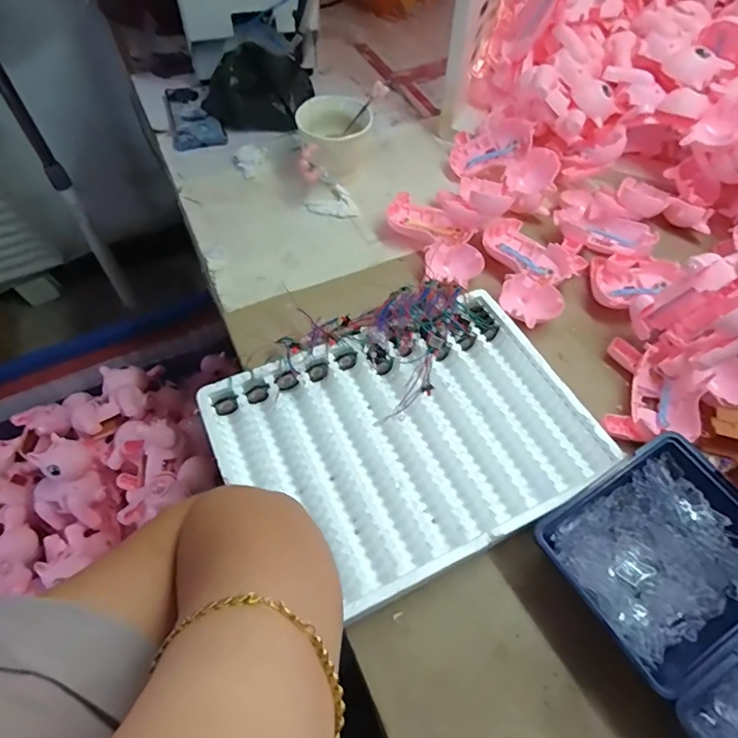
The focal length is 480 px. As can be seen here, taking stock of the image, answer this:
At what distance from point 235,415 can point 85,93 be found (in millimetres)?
954

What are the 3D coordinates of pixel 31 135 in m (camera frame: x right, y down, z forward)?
(-0.740, -0.511, 1.058)

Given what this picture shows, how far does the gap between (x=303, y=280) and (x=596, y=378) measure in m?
0.374

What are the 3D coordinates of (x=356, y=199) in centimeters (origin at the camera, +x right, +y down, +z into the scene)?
(-1.9, -24.8, 70.6)

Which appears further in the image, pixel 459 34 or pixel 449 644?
pixel 459 34

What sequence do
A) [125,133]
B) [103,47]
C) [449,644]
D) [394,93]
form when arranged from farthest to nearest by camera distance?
[125,133], [103,47], [394,93], [449,644]

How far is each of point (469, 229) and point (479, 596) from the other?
1.450ft

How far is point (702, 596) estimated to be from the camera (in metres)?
0.394

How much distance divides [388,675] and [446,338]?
12.77 inches

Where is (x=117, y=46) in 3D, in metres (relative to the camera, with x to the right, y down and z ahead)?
(-0.522, -0.670, 1.000)

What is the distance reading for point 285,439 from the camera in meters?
0.480

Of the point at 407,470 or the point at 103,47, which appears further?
the point at 103,47

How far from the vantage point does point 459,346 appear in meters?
0.533

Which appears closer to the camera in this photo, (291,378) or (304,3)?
(291,378)

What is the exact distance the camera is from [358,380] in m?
0.522

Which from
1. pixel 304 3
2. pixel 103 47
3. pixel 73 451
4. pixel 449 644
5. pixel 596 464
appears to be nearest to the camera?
pixel 449 644

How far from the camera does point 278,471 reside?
46.3cm

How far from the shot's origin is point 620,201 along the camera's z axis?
652 millimetres

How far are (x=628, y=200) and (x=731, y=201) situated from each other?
16.5cm

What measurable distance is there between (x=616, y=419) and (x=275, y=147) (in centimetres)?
62.2

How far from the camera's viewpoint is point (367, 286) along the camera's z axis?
61.1 cm

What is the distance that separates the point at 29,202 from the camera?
1311 millimetres

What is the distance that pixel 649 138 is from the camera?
2.390ft
